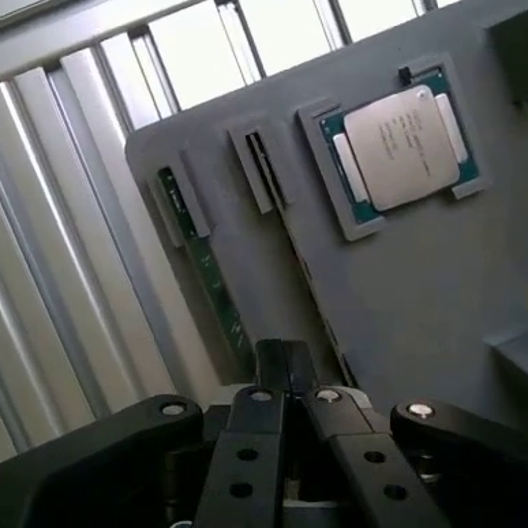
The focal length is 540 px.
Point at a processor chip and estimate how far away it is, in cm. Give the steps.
Location: (407, 158)
Edge pixels: (385, 97), (421, 197)
Apparent size = √((421 - 385)² + (197 - 97)²) = 106 px
True size ≈ 4.3 cm
Depth = focal length · true size / apparent size = 540 · 4.3 / 106 = 21.9 cm
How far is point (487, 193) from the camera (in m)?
0.231
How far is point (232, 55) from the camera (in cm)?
23.3
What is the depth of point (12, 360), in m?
0.246
